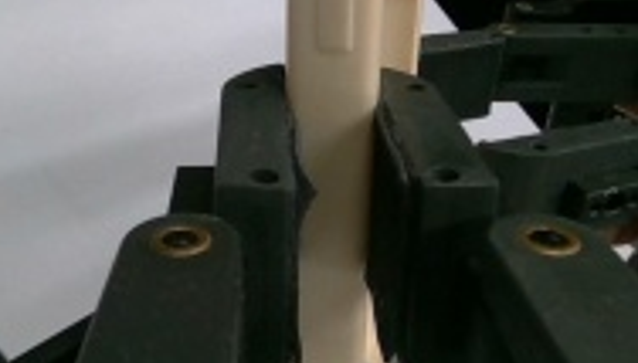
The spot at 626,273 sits 7.3 cm from the camera.
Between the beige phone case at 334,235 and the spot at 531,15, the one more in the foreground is the beige phone case at 334,235.
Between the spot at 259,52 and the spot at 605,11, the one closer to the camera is the spot at 605,11.
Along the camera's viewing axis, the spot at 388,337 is 9.5 cm out.
